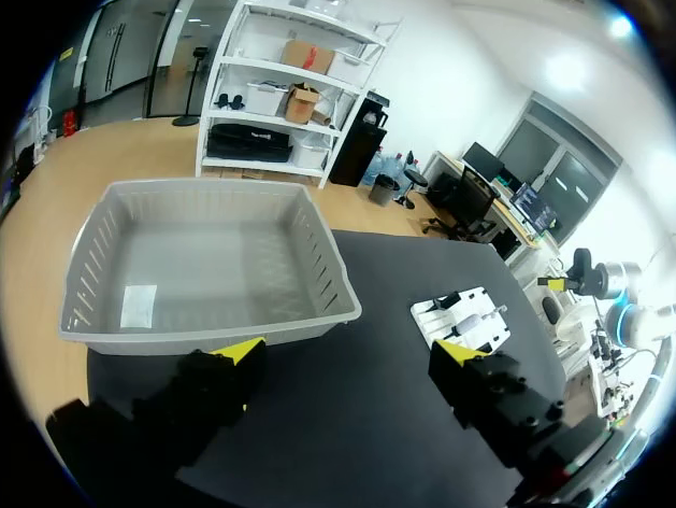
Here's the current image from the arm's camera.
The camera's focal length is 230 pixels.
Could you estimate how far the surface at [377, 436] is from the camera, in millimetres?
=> 201 millimetres.
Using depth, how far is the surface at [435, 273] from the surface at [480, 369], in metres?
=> 0.446 metres.
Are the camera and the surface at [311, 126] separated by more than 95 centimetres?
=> Yes.
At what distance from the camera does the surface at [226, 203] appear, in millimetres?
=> 333 millimetres.
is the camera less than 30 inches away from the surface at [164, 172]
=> No.
